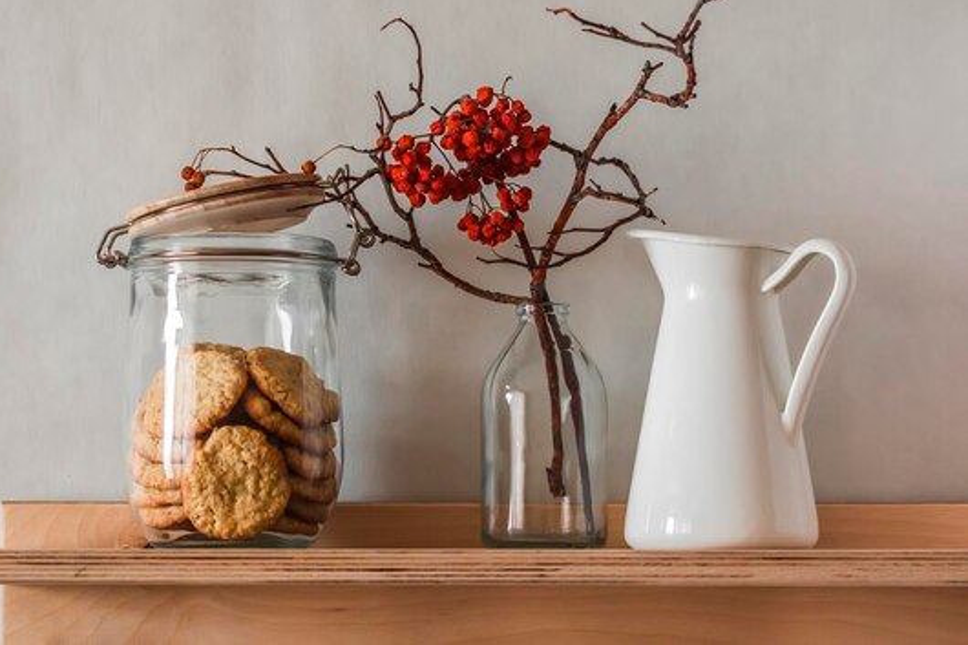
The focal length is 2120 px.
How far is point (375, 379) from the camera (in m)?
1.58
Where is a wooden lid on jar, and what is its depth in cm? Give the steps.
Position in the image: (231, 207)
Edge pixels: (126, 222), (324, 192)
Size in the image = √((324 - 126)² + (222 - 192)²) = 200 px
Real size ≈ 13.7 cm
Distance = focal length × real size / size in the image = 2120 × 13.7 / 200 = 145.2 cm
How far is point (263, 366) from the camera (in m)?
1.44
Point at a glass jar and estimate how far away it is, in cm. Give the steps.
Position in the image: (232, 388)
Edge pixels: (232, 234), (236, 545)
Size in the image = √((236 - 232)² + (545 - 234)²) = 311 px
Real size ≈ 21.2 cm
Distance = focal length × real size / size in the image = 2120 × 21.2 / 311 = 144.5 cm
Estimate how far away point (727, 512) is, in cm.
140.7
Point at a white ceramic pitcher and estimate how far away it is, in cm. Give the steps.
Position in the image: (729, 399)
Edge pixels: (711, 545), (744, 242)
Size in the image = √((744 - 711)² + (545 - 242)²) = 305 px
Real size ≈ 20.6 cm
Distance = focal length × real size / size in the image = 2120 × 20.6 / 305 = 143.2 cm
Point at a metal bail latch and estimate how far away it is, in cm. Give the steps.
Position in the image: (357, 243)
Edge pixels: (351, 274), (355, 212)
Size in the image = √((355 - 351)² + (274 - 212)²) = 62 px
Real size ≈ 4.5 cm
Distance = focal length × real size / size in the image = 2120 × 4.5 / 62 = 153.9 cm
